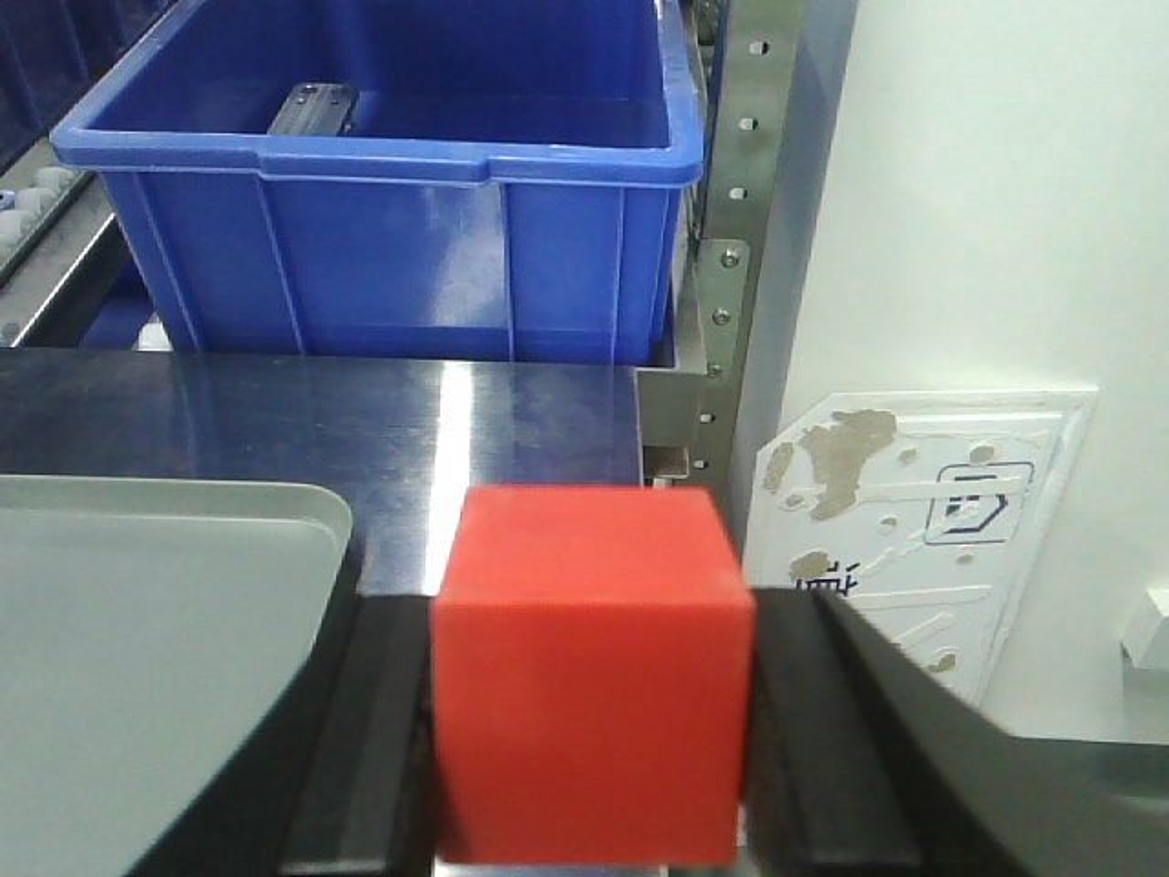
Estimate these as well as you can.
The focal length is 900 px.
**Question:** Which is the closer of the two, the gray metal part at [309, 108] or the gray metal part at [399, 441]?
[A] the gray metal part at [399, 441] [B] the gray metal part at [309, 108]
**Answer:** [A] the gray metal part at [399, 441]

